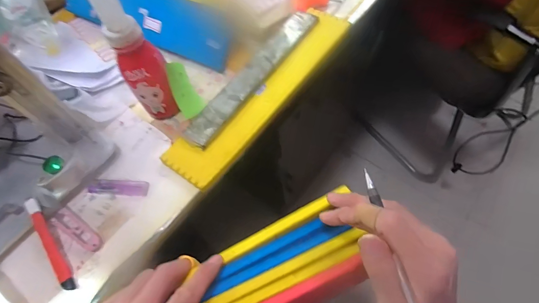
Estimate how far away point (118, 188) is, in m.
0.38
